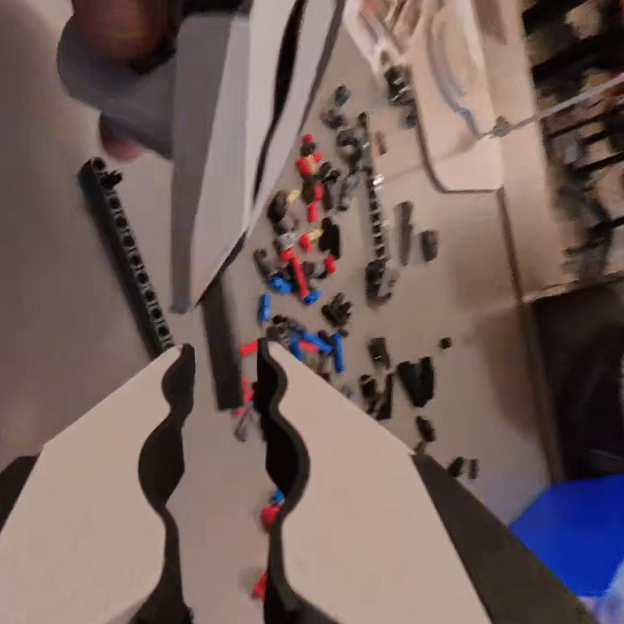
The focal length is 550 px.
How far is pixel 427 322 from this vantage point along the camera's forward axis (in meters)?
0.449

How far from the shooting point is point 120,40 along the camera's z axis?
0.436 ft

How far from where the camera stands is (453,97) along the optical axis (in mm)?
546

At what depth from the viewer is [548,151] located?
383.6 cm

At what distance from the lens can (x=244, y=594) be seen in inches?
9.60

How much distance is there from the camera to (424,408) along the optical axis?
42.1 cm

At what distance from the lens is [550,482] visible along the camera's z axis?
60.0cm

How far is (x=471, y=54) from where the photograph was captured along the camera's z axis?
0.591m
